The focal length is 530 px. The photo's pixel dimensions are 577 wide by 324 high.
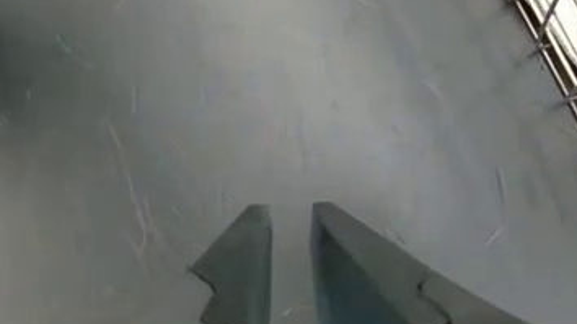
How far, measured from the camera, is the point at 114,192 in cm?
28.2

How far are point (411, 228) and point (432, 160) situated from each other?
0.035 m

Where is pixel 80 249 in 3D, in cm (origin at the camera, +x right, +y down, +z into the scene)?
(-11.3, 4.8, 28.0)

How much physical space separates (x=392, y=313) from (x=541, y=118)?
9.03 inches

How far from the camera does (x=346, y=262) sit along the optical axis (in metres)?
0.080

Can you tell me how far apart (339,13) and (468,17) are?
6.4cm

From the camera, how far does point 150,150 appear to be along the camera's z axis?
282 millimetres

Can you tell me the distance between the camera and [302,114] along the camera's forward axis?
0.899ft

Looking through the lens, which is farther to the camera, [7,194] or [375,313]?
[7,194]

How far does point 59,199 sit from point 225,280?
0.246 metres

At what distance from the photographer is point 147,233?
27.6 centimetres

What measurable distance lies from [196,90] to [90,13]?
0.084 m

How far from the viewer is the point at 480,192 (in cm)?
26.1

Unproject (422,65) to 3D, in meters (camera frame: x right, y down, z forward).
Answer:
(0.067, -0.049, 0.271)

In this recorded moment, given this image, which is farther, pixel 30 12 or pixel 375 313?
pixel 30 12

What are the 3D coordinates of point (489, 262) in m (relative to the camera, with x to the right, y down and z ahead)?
(0.093, 0.047, 0.258)

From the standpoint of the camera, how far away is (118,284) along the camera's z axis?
27.5 cm

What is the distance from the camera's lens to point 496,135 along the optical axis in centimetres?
26.4

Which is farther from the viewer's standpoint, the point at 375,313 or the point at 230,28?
the point at 230,28

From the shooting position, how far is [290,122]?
0.900 feet

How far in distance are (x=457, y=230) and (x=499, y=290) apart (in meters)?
0.032
